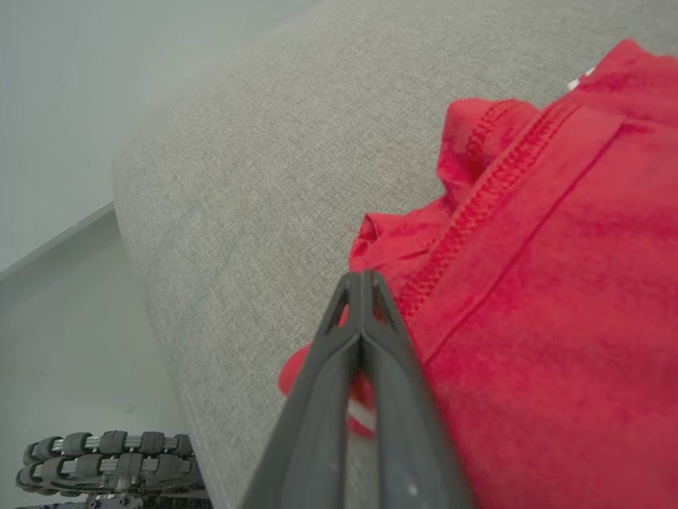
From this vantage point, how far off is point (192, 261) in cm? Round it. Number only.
19
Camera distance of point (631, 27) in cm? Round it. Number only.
19
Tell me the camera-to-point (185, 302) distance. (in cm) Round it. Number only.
18
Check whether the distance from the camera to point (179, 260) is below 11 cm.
no
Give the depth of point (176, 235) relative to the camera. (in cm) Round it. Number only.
21
